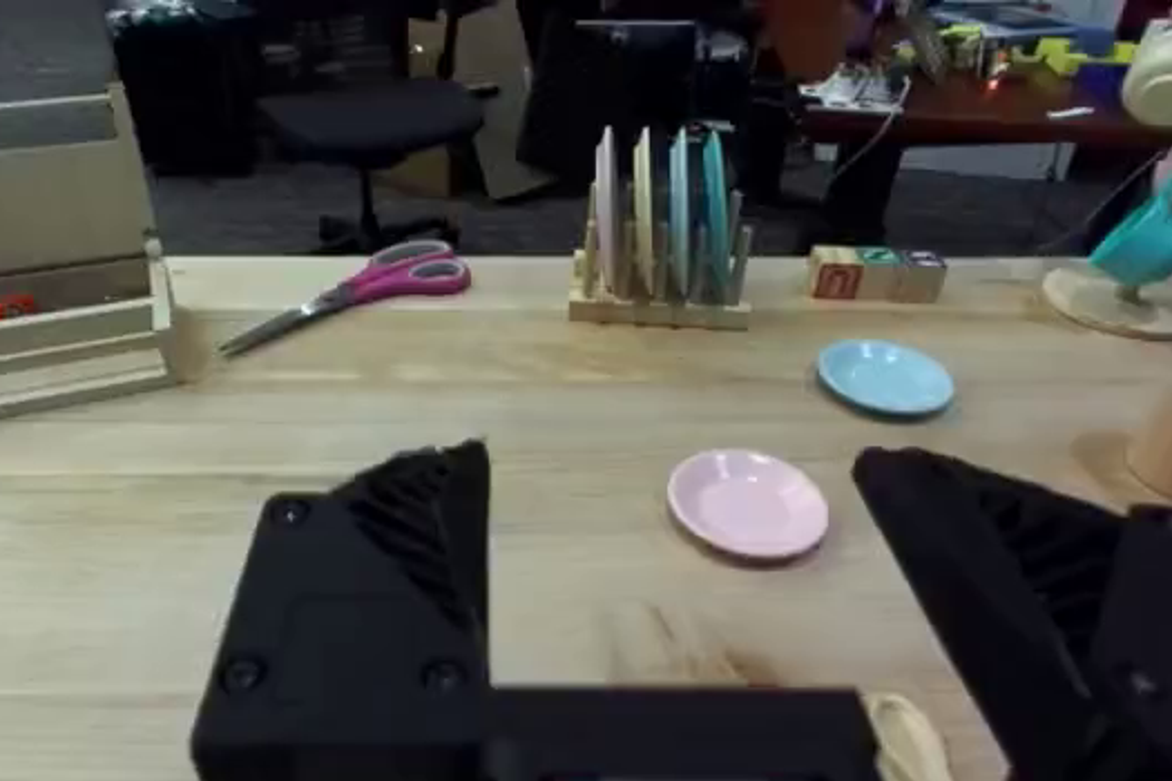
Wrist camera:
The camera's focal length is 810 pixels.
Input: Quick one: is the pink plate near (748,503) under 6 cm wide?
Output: No
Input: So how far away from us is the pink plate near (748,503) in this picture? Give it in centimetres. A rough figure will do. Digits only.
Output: 42
